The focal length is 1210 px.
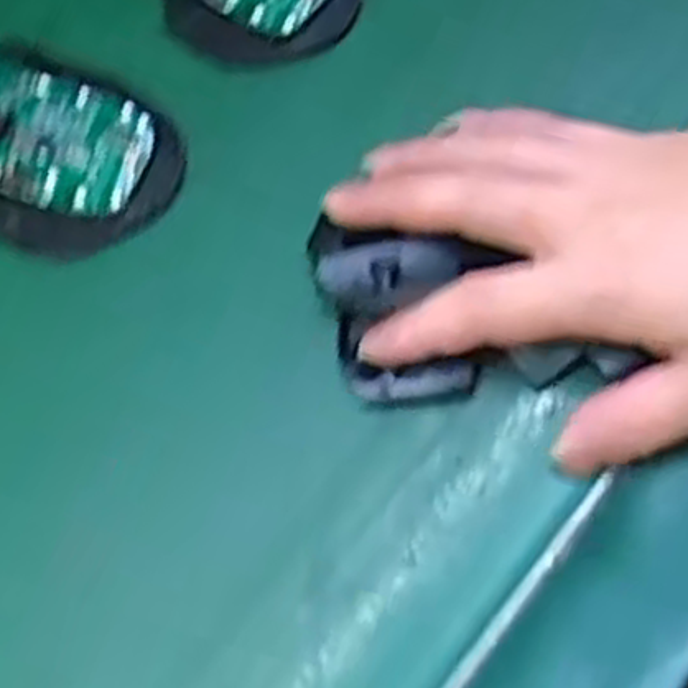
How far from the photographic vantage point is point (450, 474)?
41.8 cm

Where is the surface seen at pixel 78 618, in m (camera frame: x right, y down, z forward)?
(-0.091, 0.093, 0.444)

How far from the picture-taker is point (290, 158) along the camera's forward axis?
47.6 cm

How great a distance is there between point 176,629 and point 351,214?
0.512ft

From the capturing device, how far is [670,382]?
1.228ft

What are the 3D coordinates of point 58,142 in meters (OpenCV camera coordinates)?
(-0.106, -0.076, 0.459)

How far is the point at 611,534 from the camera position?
39.7 centimetres

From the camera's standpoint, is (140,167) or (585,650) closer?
(585,650)

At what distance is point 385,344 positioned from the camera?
1.334ft

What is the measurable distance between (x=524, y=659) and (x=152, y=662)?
13.2cm

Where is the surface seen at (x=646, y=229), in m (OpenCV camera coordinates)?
(0.095, -0.036, 0.372)

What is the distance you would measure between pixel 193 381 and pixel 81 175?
87 mm

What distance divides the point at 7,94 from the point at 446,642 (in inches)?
10.18

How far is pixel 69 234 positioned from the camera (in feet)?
1.48

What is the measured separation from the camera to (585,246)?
380mm

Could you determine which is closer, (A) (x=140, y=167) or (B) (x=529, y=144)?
(B) (x=529, y=144)

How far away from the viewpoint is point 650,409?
14.89 inches

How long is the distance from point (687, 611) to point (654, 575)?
1.5 cm

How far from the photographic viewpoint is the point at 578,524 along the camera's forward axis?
0.40 metres

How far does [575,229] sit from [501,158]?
0.130ft
